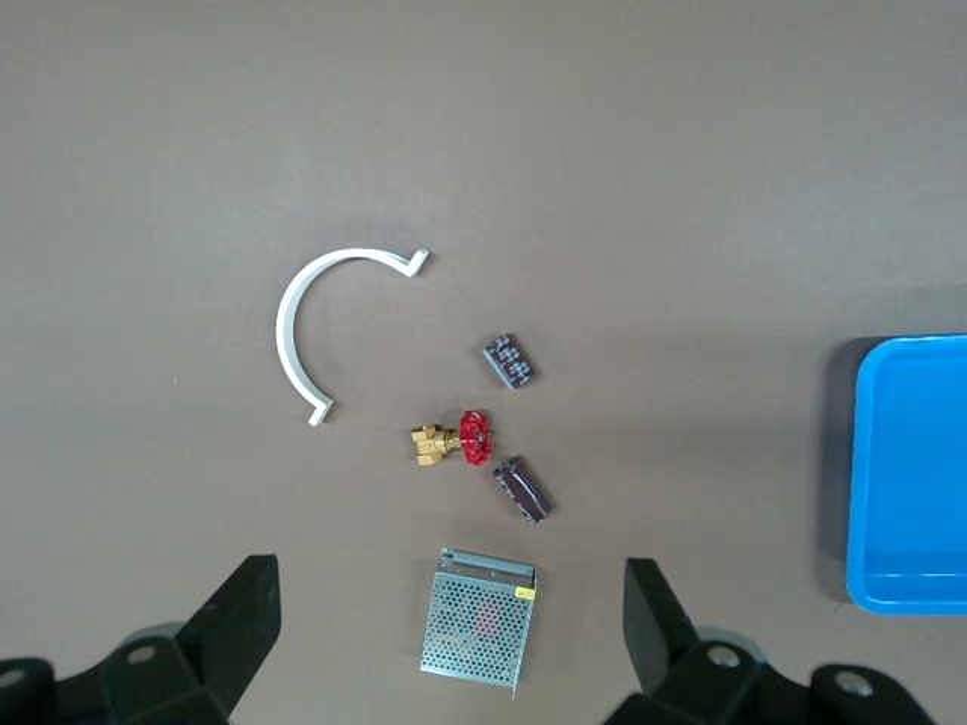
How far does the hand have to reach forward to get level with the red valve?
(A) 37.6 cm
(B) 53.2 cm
A
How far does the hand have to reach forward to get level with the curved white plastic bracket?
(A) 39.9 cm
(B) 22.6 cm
A
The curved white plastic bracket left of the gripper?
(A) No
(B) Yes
B
